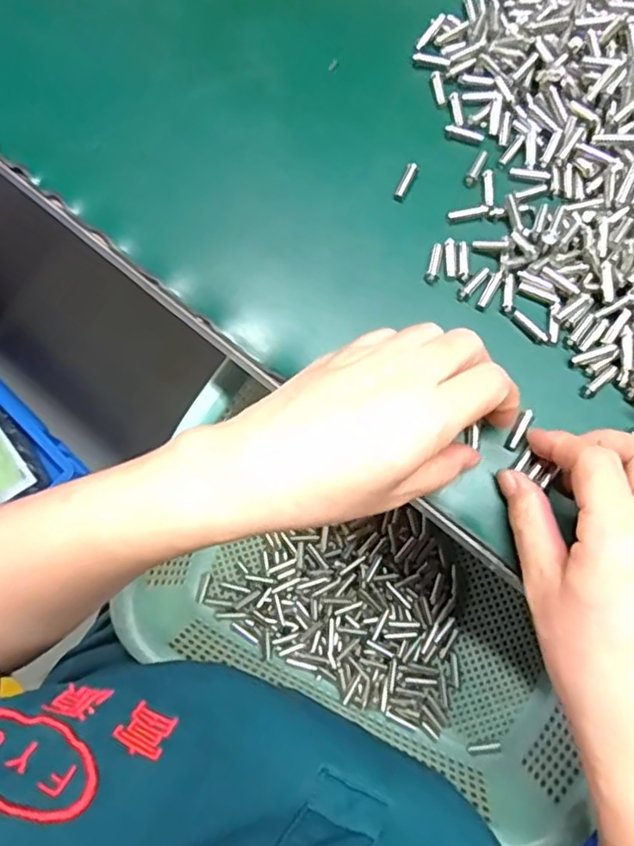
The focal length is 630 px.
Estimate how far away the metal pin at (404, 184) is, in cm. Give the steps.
Edge pixels: (415, 162), (397, 201)
Physical span: about 2.3 cm
Span in pixels = sqrt((415 - 397)^2 + (201 - 162)^2) = 43 px
Depth = focal length * physical span / span in pixels = 630 * 2.3 / 43 = 33.7 cm
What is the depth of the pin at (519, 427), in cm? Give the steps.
Edge pixels: (530, 409), (509, 450)
Physical span: about 2.3 cm
Span in pixels = sqrt((530 - 509)^2 + (450 - 409)^2) = 46 px
Depth = focal length * physical span / span in pixels = 630 * 2.3 / 46 = 31.5 cm
